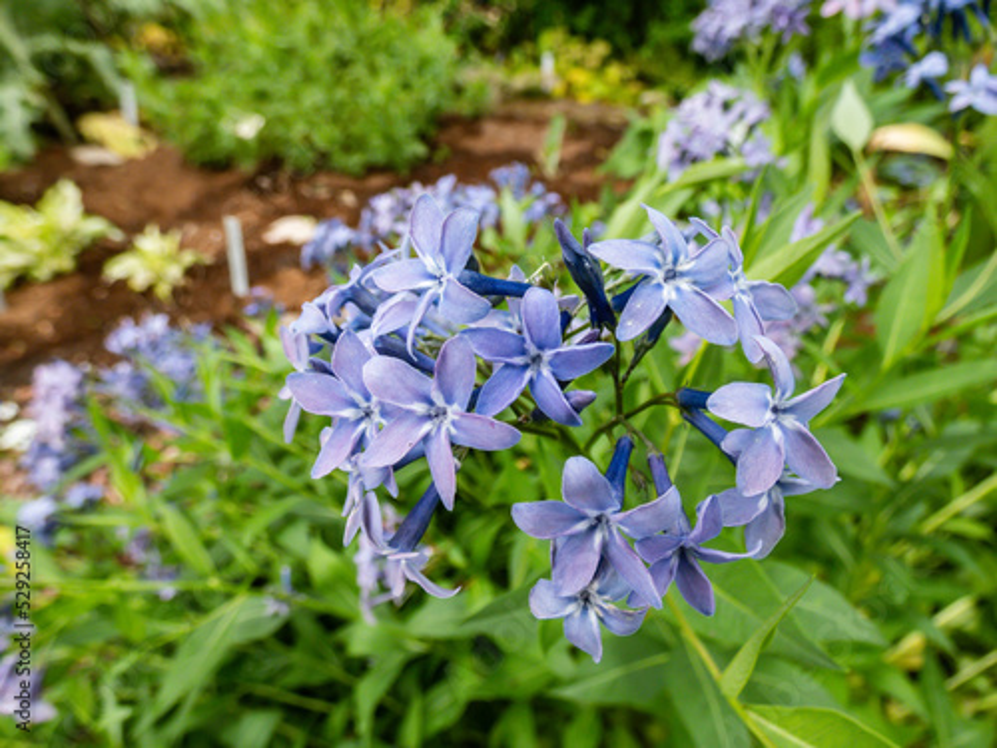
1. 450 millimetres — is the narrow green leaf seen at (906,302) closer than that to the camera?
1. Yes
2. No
1. Yes
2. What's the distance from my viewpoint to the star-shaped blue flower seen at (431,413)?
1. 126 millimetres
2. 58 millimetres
1. 126 millimetres
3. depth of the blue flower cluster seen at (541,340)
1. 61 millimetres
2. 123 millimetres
2. 123 millimetres
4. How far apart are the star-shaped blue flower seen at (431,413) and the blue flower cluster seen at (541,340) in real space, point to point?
19 millimetres
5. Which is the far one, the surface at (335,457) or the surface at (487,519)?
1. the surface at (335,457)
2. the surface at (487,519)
2. the surface at (487,519)
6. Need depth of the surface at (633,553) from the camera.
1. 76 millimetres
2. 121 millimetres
2. 121 millimetres
